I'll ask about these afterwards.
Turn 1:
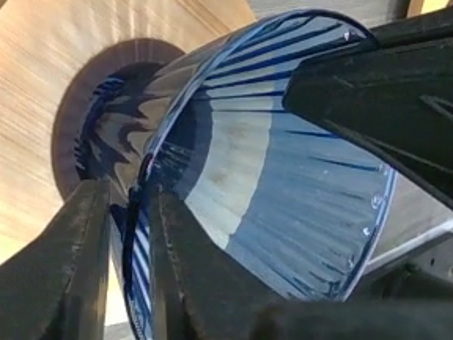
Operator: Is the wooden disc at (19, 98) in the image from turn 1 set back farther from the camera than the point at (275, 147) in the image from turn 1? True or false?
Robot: false
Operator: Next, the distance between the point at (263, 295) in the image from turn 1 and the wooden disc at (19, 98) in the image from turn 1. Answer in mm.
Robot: approximately 110 mm
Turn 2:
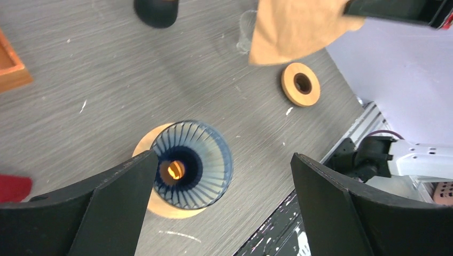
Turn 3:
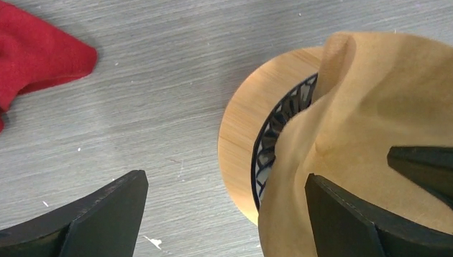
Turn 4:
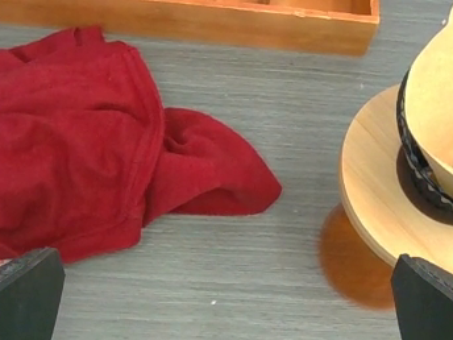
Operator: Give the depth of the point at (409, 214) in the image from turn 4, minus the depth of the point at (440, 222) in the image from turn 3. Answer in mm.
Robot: 154 mm
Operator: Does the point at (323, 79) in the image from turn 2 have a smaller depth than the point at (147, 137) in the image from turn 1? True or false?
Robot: false
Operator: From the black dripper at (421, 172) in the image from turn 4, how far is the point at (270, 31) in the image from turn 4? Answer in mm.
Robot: approximately 271 mm
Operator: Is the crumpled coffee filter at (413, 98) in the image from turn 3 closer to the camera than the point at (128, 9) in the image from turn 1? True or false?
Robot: true
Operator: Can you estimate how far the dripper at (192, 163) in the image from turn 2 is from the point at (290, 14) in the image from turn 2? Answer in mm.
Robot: approximately 210 mm
